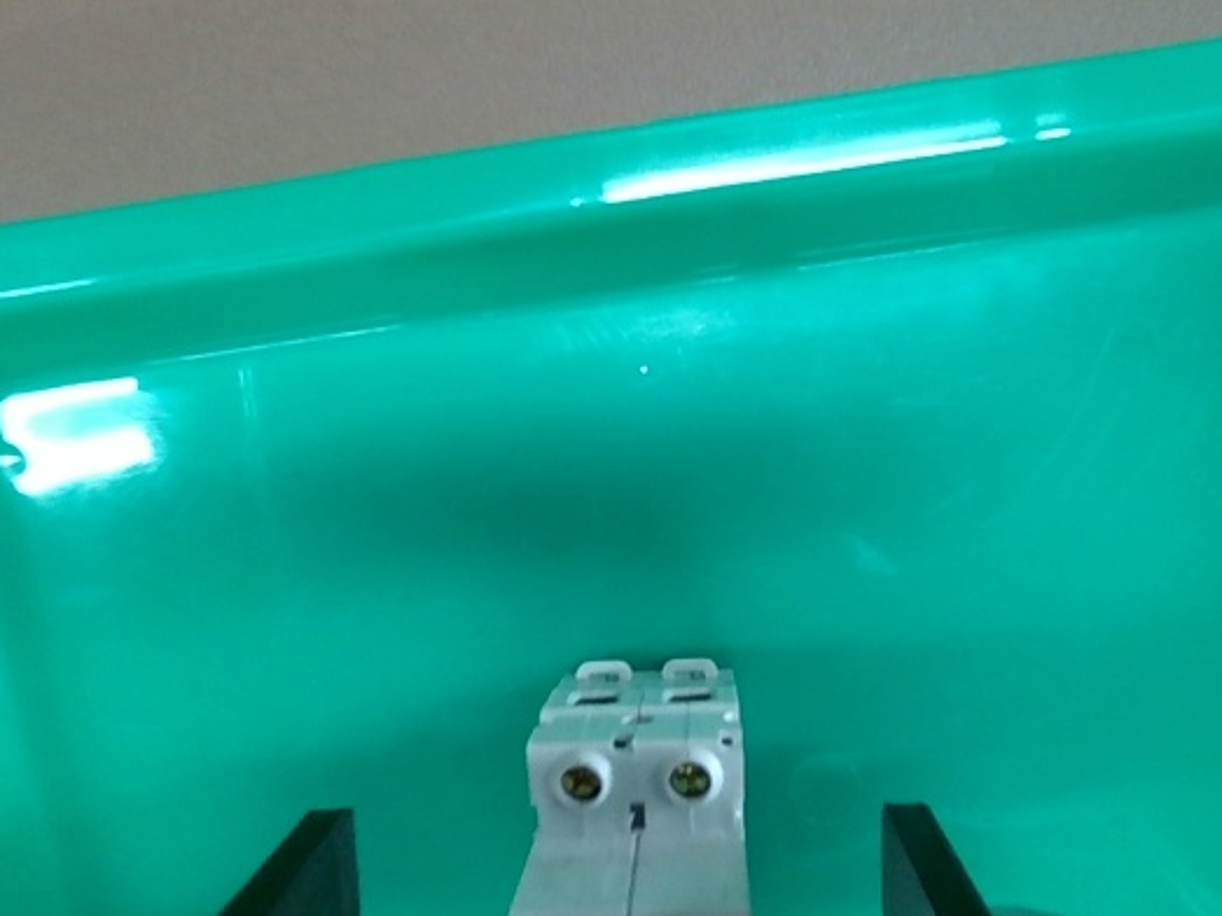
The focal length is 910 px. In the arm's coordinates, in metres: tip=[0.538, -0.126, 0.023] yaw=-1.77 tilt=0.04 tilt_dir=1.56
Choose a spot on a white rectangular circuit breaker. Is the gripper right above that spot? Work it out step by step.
White rectangular circuit breaker: at (634, 868)
Spot straight below the gripper: (619, 823)
Gap right in the picture ≈ 0.005 m
Gap up in the picture ≈ 0.004 m
Picture right, in the arm's axes = (cos(yaw), sin(yaw)) = (cos(-1.77), sin(-1.77)) = (-0.198, -0.980)
Picture up, in the arm's axes = (-sin(yaw), cos(yaw)) = (0.980, -0.198)
Move = gap right × picture right + gap up × picture up = 0.005 × (-0.198, -0.980) + 0.004 × (0.980, -0.198) = (0.003, -0.006) m
New position = tip + move = (0.538, -0.126) + (0.003, -0.006) = (0.541, -0.132) m
Distance to move = √(0.003² + (-0.006)²) = 0.007 m
Lined up (within 0.02 m)? 0.007 < 0.02, so yes
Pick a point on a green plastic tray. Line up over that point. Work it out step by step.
Green plastic tray: at (627, 237)
Spot straight below the gripper: (619, 823)
Gap right in the picture ≈ 0.003 m
Gap up in the picture ≈ 0.106 m
Picture right, in the arm's axes = (cos(yaw), sin(yaw)) = (cos(-1.77), sin(-1.77)) = (-0.198, -0.980)
Picture up, in the arm's axes = (-sin(yaw), cos(yaw)) = (0.980, -0.198)
Move = gap right × picture right + gap up × picture up = 0.003 × (-0.198, -0.980) + 0.106 × (0.980, -0.198) = (0.103, -0.024) m
New position = tip + move = (0.538, -0.126) + (0.103, -0.024) = (0.641, -0.150) m
Distance to move = √(0.103² + (-0.024)²) = 0.106 m
Lined up before moving (within 0.02 m)? 0.106 ≥ 0.02, so no
